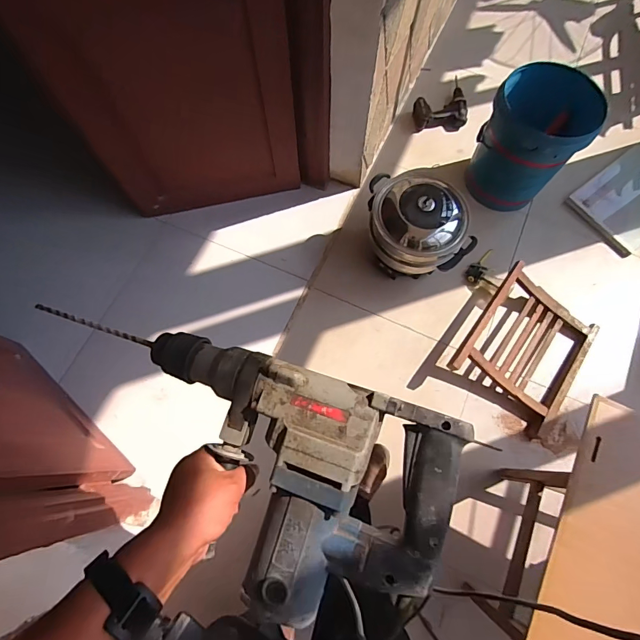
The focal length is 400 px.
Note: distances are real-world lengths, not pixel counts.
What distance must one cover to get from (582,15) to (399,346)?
1731 millimetres

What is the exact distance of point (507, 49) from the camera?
1.677m

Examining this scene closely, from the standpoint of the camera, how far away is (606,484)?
28.30 inches

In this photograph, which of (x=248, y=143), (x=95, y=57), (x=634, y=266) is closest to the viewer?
(x=95, y=57)

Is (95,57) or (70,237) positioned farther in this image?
(70,237)

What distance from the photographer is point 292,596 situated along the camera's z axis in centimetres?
37.3

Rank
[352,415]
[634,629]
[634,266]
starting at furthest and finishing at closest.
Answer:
[634,266] > [634,629] > [352,415]

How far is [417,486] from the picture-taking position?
1.306 ft

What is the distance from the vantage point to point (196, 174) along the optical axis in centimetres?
129.8

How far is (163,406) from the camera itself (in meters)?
1.275

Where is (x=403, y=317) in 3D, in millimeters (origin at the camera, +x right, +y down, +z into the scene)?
(268, -9, 1300)

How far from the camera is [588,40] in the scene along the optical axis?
1742 millimetres

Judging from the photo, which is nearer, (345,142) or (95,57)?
(95,57)

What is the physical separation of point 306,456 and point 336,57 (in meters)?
1.026

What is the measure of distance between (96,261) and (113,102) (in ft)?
1.633

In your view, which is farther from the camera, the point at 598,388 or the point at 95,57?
the point at 598,388

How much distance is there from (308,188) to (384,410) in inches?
48.91

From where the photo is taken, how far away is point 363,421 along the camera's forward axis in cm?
40.1

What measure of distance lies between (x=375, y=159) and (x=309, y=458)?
1.358 metres

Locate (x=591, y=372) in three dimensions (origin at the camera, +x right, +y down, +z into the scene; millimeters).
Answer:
(868, 168, 1295)

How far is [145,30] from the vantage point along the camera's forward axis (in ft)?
2.932

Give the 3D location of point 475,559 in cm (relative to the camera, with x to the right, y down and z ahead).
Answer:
(41.9, 64.7, 109.2)

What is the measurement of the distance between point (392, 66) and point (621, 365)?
1.167 m
